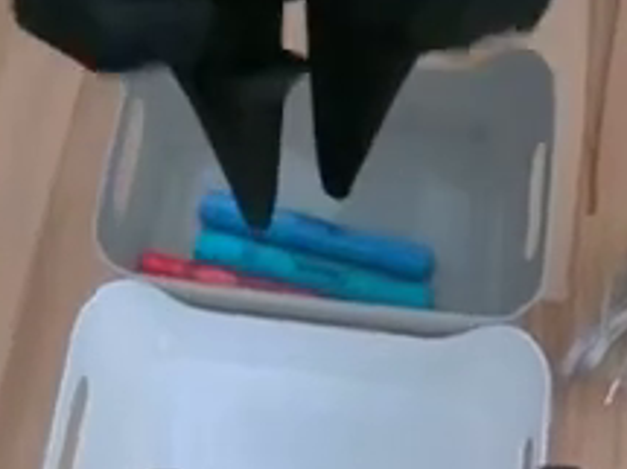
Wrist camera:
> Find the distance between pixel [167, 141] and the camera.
49.6 cm.
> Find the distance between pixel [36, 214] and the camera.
50.1 cm.
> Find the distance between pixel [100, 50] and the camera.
25.0 cm.
